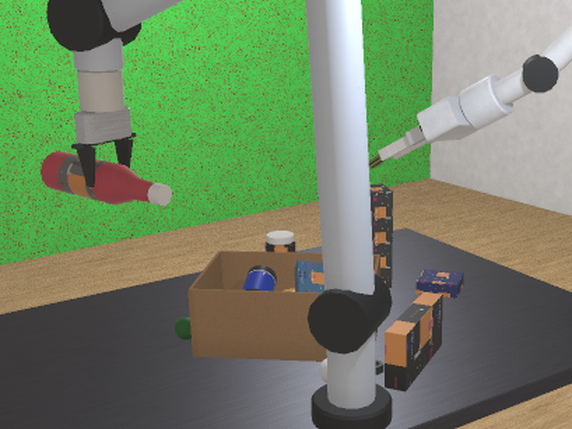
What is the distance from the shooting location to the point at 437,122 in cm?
133.4

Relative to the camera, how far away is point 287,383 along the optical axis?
1272mm

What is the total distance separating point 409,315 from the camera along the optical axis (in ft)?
4.183

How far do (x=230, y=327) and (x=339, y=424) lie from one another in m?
0.313

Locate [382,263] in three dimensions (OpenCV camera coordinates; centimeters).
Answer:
(19.3, 9.8, 162.9)

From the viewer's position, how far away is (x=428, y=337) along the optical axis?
51.39 inches

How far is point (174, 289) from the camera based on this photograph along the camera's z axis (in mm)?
1681

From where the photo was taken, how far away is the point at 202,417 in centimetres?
118.4

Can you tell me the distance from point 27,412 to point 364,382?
500 mm

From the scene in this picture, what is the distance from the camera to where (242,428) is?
45.25 inches

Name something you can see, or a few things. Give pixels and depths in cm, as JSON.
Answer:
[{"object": "bottle", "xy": [106, 180], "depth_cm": 119.7}, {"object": "box", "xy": [439, 282], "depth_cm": 158.9}]

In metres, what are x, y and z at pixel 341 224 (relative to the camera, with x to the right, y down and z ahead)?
(0.072, 0.013, 1.049)

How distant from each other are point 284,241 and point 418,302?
42.9 centimetres

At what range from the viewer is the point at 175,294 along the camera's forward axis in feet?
5.439
